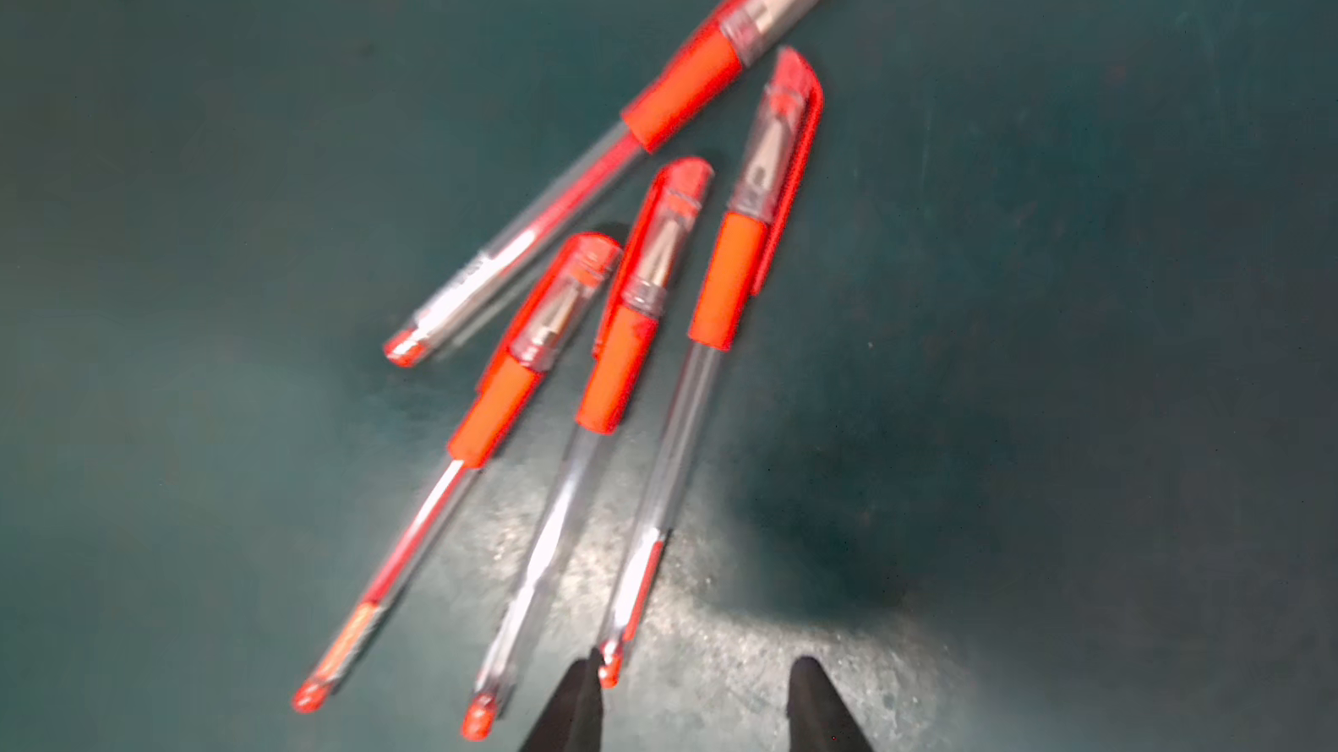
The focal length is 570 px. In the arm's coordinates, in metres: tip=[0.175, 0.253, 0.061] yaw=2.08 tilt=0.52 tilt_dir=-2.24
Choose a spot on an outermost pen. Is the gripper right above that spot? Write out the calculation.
Outermost pen: pixel (544, 325)
Going straight down, the gripper lands at: (728, 590)
Gap right in the picture ~ -0.045 m
Gap up in the picture ~ 0.062 m
Picture right, in the arm's axes = (cos(yaw), sin(yaw)) = (cos(2.08), sin(2.08)) = (-0.487, 0.873)
Picture up, in the arm's axes = (-sin(yaw), cos(yaw)) = (-0.873, -0.487)
Move = gap right * picture right + gap up * picture up = -0.045 * (-0.487, 0.873) + 0.062 * (-0.873, -0.487) = (-0.032, -0.069) m
Goal = tip + move = (0.175, 0.253) + (-0.032, -0.069) = (0.143, 0.184) m
Distance to move = sqrt((-0.032)**2 + (-0.069)**2) = 0.076 m
Lined up (within 0.02 m)? 0.076 >= 0.02, so no
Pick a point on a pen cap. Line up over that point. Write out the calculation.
Pen cap: pixel (764, 8)
Going straight down, the gripper lands at: (728, 590)
Gap right in the picture ~ 0.010 m
Gap up in the picture ~ 0.130 m
Picture right, in the arm's axes = (cos(yaw), sin(yaw)) = (cos(2.08), sin(2.08)) = (-0.487, 0.873)
Picture up, in the arm's axes = (-sin(yaw), cos(yaw)) = (-0.873, -0.487)
Move = gap right * picture right + gap up * picture up = 0.010 * (-0.487, 0.873) + 0.130 * (-0.873, -0.487) = (-0.118, -0.055) m
Goal = tip + move = (0.175, 0.253) + (-0.118, -0.055) = (0.057, 0.198) m
Distance to move = sqrt((-0.118)**2 + (-0.055)**2) = 0.130 m
Lined up already (within 0.02 m)? 0.130 >= 0.02, so no
